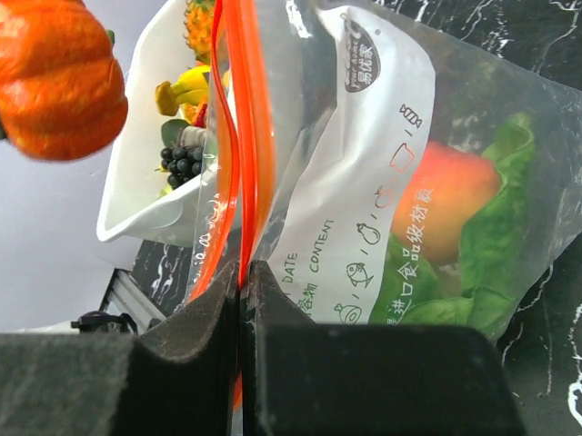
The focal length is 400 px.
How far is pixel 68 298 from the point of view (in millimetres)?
753

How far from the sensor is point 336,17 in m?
0.153

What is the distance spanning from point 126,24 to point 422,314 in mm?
754

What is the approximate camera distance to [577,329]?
272 millimetres

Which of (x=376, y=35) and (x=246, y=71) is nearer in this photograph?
(x=246, y=71)

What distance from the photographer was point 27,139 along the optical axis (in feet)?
0.503

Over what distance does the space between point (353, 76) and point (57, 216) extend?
72.3 cm

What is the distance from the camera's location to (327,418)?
2.9 centimetres

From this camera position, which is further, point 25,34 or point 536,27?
point 536,27

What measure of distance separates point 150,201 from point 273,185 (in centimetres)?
52.9

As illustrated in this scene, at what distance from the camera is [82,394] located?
0.101ft

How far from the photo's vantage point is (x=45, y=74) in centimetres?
14.1

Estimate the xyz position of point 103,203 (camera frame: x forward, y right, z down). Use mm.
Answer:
(566, -279, -21)

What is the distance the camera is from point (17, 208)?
0.660 metres

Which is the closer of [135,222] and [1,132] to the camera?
[1,132]

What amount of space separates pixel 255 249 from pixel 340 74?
0.241 ft

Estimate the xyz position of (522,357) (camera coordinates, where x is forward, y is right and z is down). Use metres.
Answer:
(0.287, 0.163, 0.099)

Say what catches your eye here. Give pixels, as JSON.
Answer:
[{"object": "orange-red fruit", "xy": [438, 203]}, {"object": "zip-top bag", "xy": [435, 109]}]
